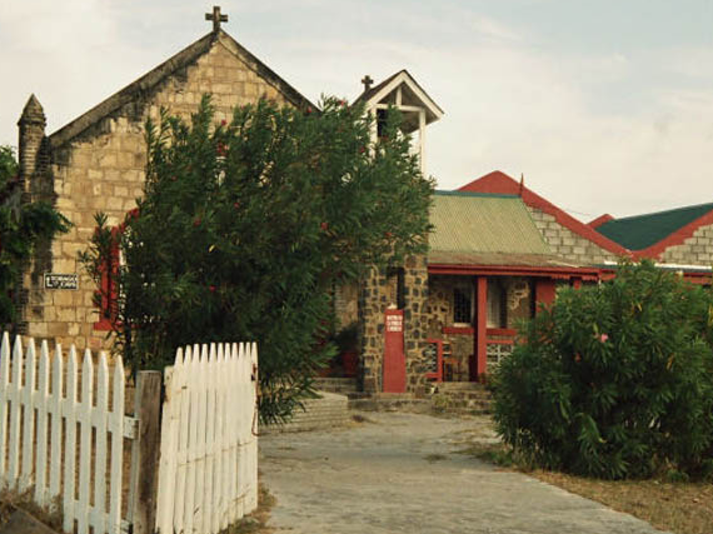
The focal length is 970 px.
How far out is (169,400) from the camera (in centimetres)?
604

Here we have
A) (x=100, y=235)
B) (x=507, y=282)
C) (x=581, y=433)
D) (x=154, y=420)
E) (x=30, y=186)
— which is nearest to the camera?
(x=154, y=420)

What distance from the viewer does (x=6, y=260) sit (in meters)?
16.6

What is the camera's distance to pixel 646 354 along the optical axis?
11058mm

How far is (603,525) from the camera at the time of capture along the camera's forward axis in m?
8.19

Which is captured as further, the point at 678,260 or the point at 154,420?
the point at 678,260

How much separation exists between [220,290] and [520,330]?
14.5ft

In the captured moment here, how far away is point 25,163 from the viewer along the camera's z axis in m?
17.3

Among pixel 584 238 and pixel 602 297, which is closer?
pixel 602 297

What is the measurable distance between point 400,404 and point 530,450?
30.5ft

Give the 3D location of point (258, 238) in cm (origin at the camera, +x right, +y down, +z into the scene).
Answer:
(-94, -27, 926)

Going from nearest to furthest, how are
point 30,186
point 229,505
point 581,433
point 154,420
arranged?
point 154,420
point 229,505
point 581,433
point 30,186

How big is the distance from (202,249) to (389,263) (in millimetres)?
2459

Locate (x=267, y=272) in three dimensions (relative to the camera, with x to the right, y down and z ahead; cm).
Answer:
(-88, 5, 956)

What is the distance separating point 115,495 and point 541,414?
6558mm

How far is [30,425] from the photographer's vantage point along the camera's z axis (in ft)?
23.7

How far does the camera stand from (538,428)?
1162cm

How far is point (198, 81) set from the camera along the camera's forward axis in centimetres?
1838

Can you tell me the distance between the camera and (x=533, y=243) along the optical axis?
27487 mm

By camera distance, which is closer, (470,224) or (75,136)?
(75,136)

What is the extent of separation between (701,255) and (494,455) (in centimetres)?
1987

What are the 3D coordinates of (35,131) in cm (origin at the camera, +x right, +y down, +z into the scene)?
(-573, -242, 1738)

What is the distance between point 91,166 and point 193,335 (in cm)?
886
